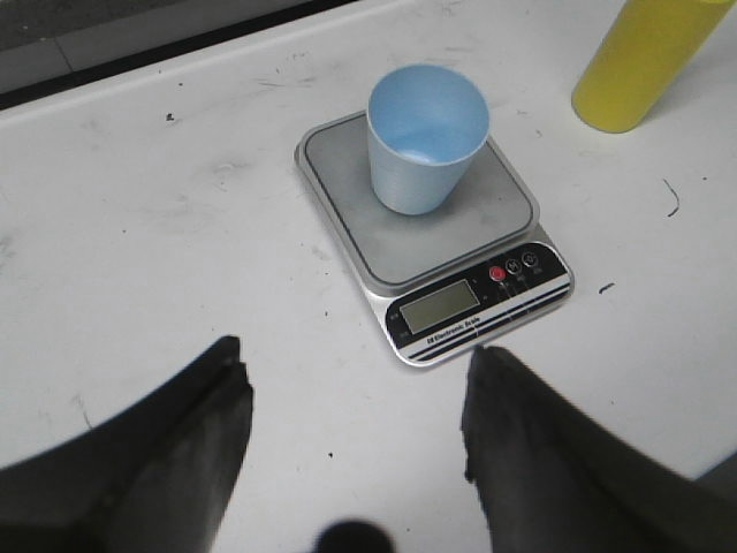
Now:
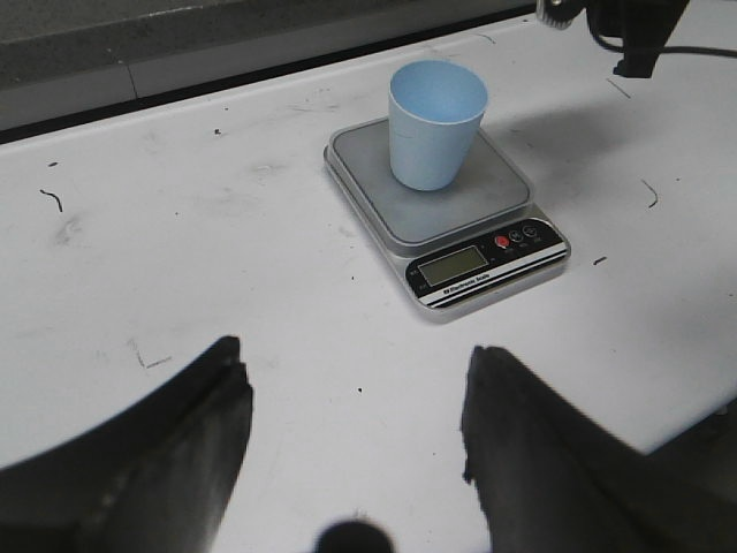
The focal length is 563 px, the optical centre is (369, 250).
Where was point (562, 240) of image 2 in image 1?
[566, 270]
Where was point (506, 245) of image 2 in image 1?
[501, 279]
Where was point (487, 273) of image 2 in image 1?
[478, 316]
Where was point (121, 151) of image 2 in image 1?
[57, 145]
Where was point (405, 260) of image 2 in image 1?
[385, 301]
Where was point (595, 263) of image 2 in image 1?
[601, 291]
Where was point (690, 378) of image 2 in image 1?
[692, 436]
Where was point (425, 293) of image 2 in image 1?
[406, 342]
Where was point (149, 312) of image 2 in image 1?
[94, 363]
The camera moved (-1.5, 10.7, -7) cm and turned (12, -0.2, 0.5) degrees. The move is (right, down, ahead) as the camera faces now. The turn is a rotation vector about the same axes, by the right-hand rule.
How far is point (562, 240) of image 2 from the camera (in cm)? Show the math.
In image 1: (566, 270)
Lens distortion: small
With the camera's turn undone = (566, 270) rotated by (-12, 0.2, -0.5) degrees = (575, 389)
Parallax in y = 389 - 240 = 149 px
Pixels from centre = 389 - 250 = 139 px
Depth = (focal length * move down - pixels from centre * move ahead) / parallax = (563 * 10.7 - 139 * (-7)) / 149 = (6024.1 - (-973)) / 149 = 6997.1 / 149 = 47.0 cm
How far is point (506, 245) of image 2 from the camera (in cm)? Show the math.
In image 1: (501, 279)
Lens distortion: small
With the camera's turn undone = (501, 279) rotated by (-12, 0.2, -0.5) degrees = (508, 399)
Parallax in y = 399 - 245 = 154 px
Pixels from centre = 399 - 250 = 149 px
Depth = (focal length * move down - pixels from centre * move ahead) / parallax = (563 * 10.7 - 149 * (-7)) / 154 = (6024.1 - (-1043)) / 154 = 7067.1 / 154 = 45.9 cm
